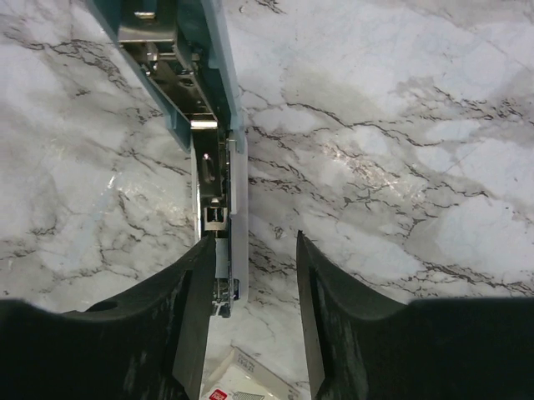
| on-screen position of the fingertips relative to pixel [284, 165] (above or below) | below |
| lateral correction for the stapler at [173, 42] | left |
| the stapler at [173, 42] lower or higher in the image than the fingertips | higher |
